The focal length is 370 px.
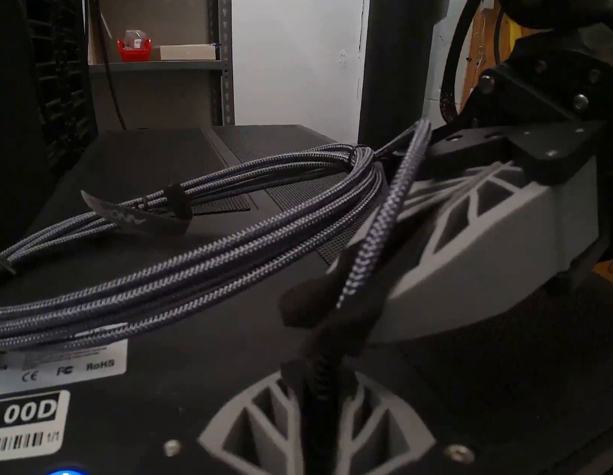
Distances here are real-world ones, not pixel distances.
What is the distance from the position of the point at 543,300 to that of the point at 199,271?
166 millimetres

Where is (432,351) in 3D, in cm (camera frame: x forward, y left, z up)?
(13.7, -5.0, -4.4)

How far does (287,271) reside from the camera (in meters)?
0.19

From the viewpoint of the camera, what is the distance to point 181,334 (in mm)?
142

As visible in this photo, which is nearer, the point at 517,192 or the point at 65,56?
the point at 517,192

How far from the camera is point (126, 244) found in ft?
0.70

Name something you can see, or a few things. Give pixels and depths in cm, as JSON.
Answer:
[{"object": "coil", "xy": [129, 288], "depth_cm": 10.9}]

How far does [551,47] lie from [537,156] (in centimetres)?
5.2

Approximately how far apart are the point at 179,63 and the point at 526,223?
135.4 cm

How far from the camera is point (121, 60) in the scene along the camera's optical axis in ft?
3.95

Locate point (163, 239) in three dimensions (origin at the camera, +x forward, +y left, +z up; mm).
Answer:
(220, 86, 0)

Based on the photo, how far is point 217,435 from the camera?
76mm

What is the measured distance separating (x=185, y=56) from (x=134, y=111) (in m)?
0.37

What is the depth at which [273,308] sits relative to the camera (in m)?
0.16

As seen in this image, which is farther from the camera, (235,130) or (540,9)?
(235,130)

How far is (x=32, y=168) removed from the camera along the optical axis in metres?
0.34

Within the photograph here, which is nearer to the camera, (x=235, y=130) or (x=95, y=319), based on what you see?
(x=95, y=319)

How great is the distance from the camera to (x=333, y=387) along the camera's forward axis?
94mm
